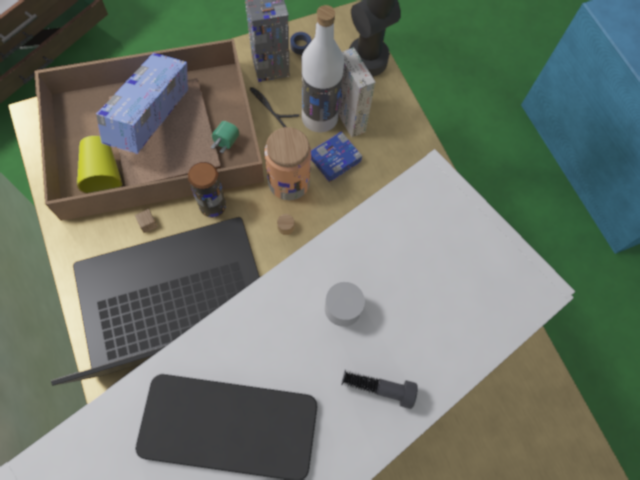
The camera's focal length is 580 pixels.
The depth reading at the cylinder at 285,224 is 110.7 centimeters.
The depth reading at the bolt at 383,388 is 53.1 centimeters.
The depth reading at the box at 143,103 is 106.4 centimeters.
